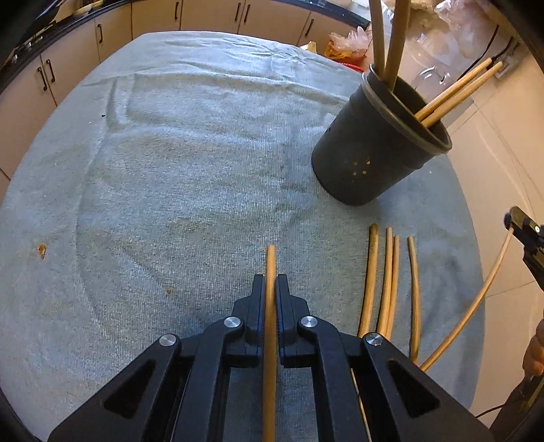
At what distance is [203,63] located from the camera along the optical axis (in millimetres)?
205

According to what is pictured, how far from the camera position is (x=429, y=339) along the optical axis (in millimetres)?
147

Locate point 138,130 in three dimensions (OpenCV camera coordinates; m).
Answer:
(-0.118, -0.085, 0.144)

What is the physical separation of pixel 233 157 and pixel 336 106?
17.2 centimetres

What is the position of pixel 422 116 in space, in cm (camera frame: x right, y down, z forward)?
(11.7, -8.5, 11.2)

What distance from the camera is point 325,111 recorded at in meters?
0.22

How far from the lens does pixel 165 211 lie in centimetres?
12.8

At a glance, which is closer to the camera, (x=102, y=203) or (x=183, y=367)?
(x=183, y=367)

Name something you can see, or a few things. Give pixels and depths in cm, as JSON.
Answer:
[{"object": "grey-blue towel", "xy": [170, 152], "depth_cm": 14.5}, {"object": "dark holder", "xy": [371, 149], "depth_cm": 12.0}]

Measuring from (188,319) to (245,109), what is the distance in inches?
7.42

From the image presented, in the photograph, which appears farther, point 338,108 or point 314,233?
point 338,108

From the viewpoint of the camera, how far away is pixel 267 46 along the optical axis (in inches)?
10.72

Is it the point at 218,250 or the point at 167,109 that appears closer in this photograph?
the point at 218,250

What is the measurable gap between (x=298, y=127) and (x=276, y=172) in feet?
0.23

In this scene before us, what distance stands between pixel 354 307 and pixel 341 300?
13 mm

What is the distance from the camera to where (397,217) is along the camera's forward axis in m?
0.19

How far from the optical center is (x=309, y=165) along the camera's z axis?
17.7 cm

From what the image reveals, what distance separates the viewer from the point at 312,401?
10.5 centimetres
